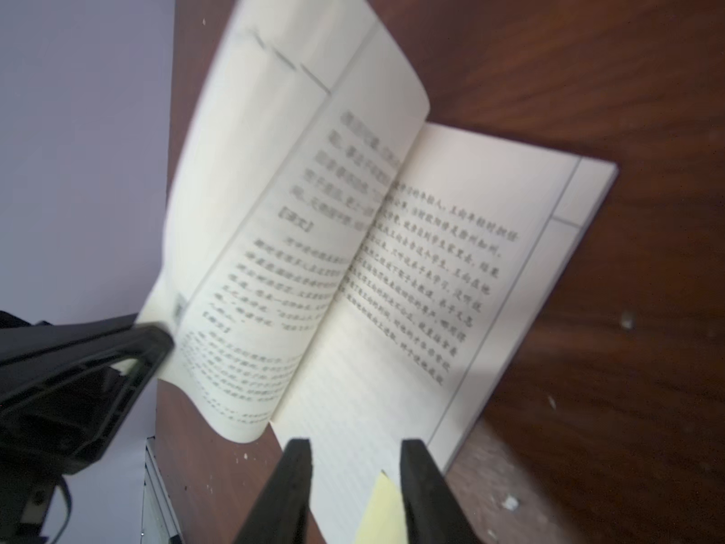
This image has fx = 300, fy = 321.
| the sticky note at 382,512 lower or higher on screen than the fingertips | lower |
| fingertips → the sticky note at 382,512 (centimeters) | 6 |
